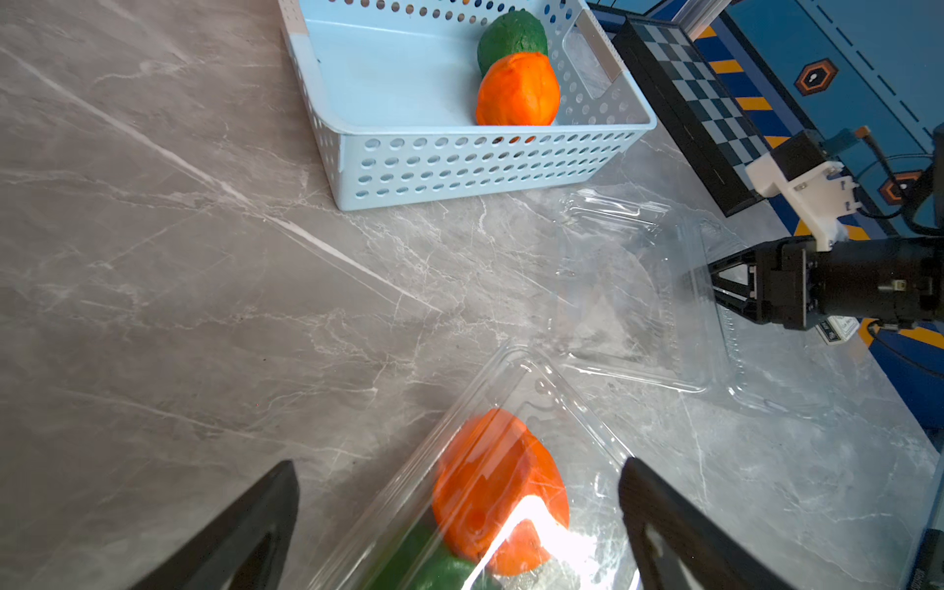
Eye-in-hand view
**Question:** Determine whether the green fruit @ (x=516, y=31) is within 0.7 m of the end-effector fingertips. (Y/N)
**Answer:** Y

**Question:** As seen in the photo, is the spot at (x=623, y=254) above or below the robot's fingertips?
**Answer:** above

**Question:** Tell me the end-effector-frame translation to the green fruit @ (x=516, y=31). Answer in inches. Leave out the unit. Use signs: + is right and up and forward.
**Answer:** [2.0, 6.0, 12.9]

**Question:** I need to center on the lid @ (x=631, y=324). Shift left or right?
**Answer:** right

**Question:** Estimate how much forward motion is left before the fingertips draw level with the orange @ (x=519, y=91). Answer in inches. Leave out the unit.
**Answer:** 10.1

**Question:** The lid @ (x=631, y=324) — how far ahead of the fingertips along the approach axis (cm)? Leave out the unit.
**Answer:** 20.2

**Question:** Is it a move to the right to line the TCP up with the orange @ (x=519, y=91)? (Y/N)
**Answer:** Y

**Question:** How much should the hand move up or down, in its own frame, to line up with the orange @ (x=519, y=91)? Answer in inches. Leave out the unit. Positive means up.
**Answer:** 4.0

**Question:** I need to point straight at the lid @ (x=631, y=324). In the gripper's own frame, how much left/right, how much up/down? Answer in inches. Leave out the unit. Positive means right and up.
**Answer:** [6.2, -3.1]

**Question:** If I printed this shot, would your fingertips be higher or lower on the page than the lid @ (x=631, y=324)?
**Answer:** lower

